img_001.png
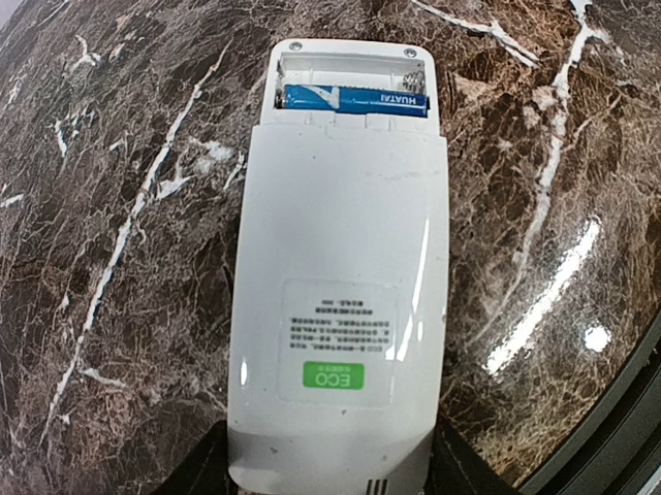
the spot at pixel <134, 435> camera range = 143 mm
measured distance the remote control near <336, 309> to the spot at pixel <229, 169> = 94 mm
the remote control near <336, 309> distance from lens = 84 mm
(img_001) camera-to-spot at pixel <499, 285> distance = 119 mm
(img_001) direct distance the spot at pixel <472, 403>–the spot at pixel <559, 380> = 37 mm
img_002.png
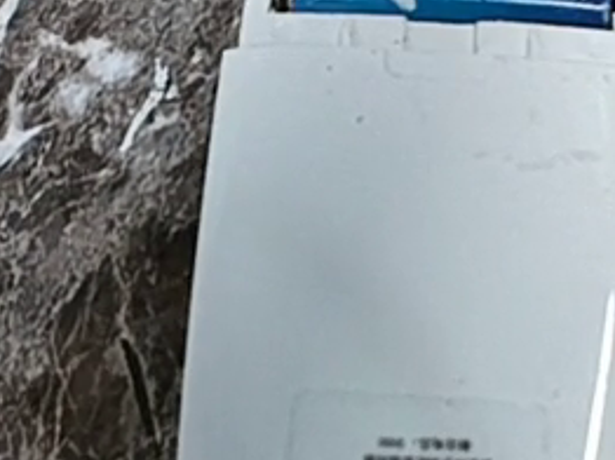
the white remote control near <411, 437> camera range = 79 mm
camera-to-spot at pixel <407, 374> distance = 81 mm
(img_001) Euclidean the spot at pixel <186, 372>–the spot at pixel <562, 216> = 170 mm
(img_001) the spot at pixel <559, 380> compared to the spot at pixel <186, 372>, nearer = the spot at pixel <559, 380>
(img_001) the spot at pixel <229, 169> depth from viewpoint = 151 mm
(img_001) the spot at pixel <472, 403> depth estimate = 115 mm
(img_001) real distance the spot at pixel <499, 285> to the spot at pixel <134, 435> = 180 mm
